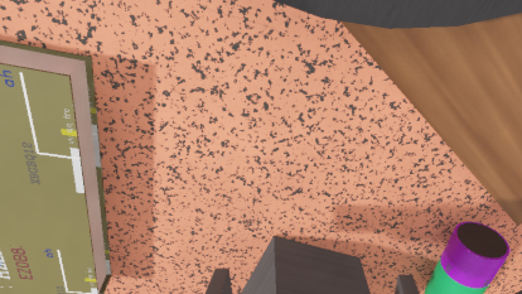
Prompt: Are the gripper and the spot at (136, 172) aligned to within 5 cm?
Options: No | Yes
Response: No

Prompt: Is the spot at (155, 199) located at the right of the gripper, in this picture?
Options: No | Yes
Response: No

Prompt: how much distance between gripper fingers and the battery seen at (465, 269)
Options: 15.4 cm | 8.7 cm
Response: 8.7 cm

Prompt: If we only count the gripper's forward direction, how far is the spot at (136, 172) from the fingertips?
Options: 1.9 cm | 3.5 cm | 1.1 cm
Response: 3.5 cm

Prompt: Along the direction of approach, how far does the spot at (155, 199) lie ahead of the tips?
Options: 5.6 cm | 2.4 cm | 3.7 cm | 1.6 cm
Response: 3.7 cm

